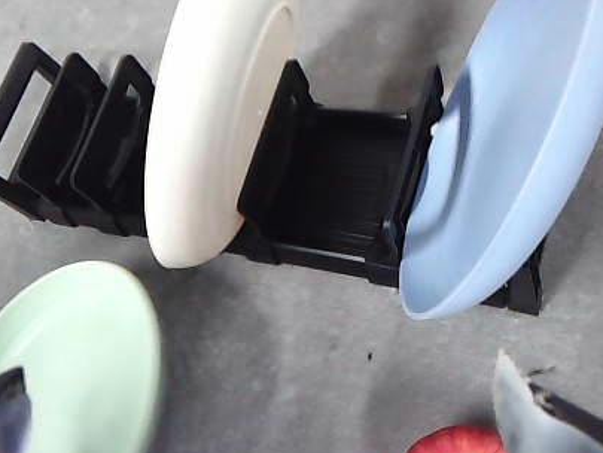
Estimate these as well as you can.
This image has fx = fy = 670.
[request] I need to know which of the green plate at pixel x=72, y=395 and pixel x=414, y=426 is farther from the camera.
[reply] green plate at pixel x=72, y=395
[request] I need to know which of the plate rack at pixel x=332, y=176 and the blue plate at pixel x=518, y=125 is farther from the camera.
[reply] plate rack
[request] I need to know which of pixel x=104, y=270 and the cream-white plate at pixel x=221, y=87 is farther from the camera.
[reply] pixel x=104, y=270
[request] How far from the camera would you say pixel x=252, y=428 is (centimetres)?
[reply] 41.0
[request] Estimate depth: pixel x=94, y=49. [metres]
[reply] 0.611
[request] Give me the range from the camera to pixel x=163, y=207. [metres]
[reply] 0.312
